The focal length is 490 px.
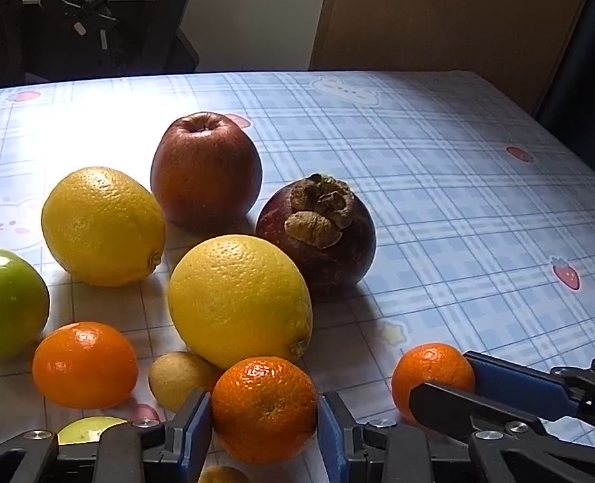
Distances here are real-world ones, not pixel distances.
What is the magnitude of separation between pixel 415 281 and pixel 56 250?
0.177 metres

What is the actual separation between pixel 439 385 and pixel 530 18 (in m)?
0.480

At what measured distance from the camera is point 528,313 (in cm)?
25.5

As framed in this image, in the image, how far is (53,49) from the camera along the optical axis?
83.0 centimetres

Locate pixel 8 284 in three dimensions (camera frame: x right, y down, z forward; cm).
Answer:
(-10.7, 1.4, 16.2)

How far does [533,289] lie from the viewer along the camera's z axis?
272mm

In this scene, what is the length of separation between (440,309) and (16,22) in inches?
36.98

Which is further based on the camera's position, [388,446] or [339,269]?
[339,269]

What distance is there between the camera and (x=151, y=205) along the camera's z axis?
20.5cm

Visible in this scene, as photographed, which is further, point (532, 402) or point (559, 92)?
point (559, 92)

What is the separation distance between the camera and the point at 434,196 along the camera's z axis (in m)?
0.319

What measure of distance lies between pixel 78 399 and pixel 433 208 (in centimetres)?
23.6

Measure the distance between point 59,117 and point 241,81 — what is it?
0.495ft

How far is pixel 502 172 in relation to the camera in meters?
0.368

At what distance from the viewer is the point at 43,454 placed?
0.076 meters

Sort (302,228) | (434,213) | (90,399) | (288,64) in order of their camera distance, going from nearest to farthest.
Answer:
(90,399), (302,228), (434,213), (288,64)

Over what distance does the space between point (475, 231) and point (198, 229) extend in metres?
0.172

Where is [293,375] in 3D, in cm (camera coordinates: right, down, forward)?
(-0.1, 3.8, 13.6)

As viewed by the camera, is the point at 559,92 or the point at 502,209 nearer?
the point at 502,209

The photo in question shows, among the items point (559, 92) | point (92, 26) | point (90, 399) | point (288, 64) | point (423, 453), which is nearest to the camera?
point (423, 453)

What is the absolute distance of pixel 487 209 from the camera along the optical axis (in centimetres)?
32.3

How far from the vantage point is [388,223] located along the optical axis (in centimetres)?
28.7

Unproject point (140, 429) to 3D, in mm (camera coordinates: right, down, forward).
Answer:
(-33, 40, 96)
